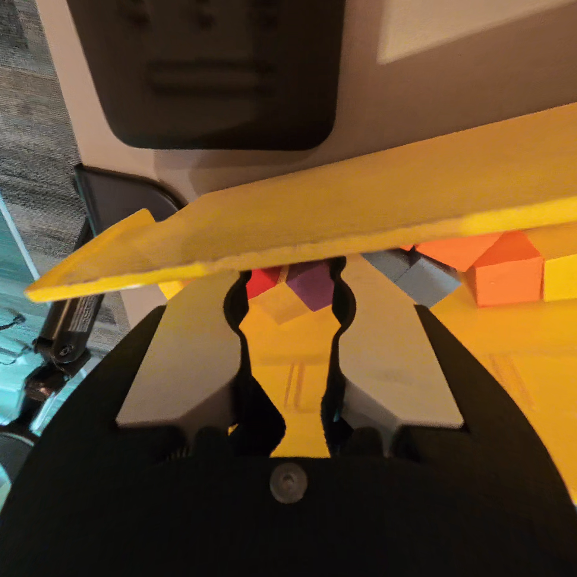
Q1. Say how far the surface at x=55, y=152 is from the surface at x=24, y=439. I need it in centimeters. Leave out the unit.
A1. 157.1

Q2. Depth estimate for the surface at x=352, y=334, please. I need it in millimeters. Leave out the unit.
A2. 83

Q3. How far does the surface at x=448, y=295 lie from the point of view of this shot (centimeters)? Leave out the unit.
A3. 15.8

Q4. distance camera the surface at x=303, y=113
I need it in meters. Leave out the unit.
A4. 0.119

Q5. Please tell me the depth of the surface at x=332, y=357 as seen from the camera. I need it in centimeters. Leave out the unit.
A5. 7.8

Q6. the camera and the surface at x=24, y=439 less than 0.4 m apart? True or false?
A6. true

